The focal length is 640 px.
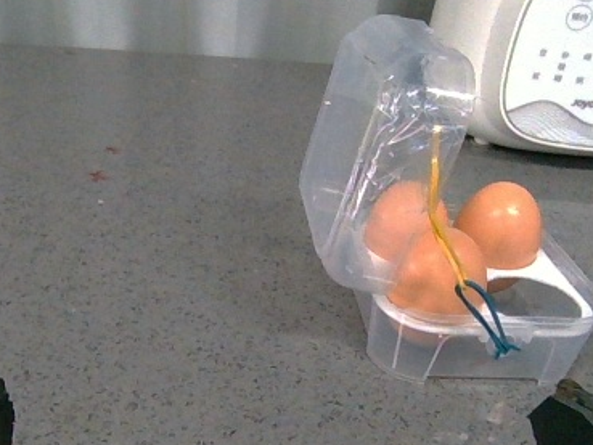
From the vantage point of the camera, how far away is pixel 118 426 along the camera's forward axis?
0.779 feet

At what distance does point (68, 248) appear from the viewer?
13.63 inches

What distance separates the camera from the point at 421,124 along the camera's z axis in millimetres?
226

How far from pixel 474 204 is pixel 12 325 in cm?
22.7

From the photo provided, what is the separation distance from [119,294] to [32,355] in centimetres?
5.9

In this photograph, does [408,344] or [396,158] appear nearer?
[396,158]

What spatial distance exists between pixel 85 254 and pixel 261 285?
9.9 centimetres

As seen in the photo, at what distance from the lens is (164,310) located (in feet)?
1.006

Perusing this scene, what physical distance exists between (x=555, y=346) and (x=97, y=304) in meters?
0.207

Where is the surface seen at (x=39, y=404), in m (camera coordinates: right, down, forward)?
(-0.102, 0.072, 0.242)

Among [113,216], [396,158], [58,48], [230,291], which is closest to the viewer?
[396,158]

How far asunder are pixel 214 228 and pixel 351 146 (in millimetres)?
155

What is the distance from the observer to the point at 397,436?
25.4 centimetres

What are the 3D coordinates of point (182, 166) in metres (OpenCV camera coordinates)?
(-0.082, -0.040, 0.459)

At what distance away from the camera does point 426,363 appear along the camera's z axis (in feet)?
0.914

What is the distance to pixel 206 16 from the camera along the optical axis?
717 millimetres

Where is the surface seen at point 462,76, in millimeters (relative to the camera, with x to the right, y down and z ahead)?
(55, -48, 227)

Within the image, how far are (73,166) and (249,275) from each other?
18.0 centimetres

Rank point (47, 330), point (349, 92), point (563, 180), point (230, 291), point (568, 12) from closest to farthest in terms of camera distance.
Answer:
point (349, 92), point (47, 330), point (230, 291), point (568, 12), point (563, 180)

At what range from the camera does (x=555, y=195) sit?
1.600ft

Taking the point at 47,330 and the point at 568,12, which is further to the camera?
the point at 568,12

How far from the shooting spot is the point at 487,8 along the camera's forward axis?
501mm
